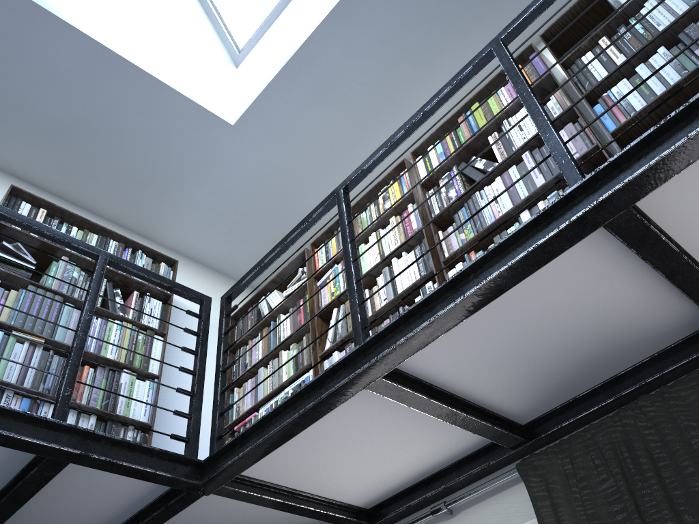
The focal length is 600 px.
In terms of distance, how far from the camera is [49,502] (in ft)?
7.95

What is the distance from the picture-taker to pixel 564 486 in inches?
82.6

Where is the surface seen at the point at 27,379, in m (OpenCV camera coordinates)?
(-1.47, 0.65, 2.75)

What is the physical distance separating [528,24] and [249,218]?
2542 millimetres

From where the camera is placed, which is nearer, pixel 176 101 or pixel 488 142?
pixel 488 142

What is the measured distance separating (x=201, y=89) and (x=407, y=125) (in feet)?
5.86

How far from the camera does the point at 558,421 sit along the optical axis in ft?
7.47

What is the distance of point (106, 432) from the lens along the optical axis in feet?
9.42

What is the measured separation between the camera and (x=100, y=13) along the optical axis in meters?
3.37

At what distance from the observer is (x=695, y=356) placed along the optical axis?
6.47ft

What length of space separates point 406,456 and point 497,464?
358 millimetres

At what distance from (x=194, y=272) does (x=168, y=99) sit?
4.40 feet

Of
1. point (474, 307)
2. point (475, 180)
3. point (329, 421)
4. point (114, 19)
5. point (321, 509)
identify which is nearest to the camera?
point (474, 307)

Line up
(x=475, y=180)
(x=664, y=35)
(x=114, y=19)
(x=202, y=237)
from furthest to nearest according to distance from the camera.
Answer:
1. (x=202, y=237)
2. (x=114, y=19)
3. (x=475, y=180)
4. (x=664, y=35)

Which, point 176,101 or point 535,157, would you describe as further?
point 176,101

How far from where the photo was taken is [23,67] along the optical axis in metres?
3.26

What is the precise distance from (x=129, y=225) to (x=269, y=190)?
1.00 metres

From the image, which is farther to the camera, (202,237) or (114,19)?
(202,237)

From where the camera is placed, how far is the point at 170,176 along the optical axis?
3.85 meters

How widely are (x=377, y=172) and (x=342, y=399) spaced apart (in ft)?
7.42

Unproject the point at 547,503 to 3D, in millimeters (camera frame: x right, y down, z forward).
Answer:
(697, 937, 2133)

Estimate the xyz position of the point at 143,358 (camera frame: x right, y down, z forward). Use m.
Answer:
(-1.11, 0.65, 3.24)

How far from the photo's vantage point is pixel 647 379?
206 cm
